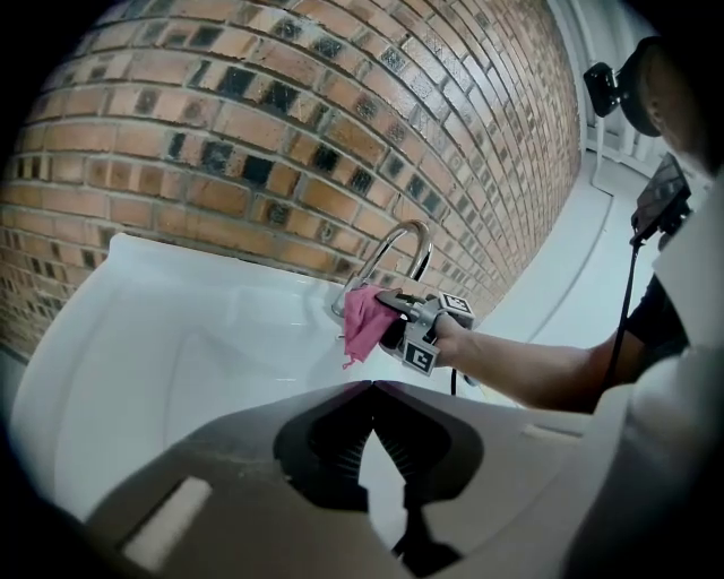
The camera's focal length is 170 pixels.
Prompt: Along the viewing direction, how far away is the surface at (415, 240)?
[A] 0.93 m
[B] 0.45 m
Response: [B]

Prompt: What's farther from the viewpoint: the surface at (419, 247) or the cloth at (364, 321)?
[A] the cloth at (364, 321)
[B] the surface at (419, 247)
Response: [A]

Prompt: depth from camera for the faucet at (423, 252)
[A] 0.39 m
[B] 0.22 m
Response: [B]

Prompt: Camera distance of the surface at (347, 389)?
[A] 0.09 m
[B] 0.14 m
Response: [A]

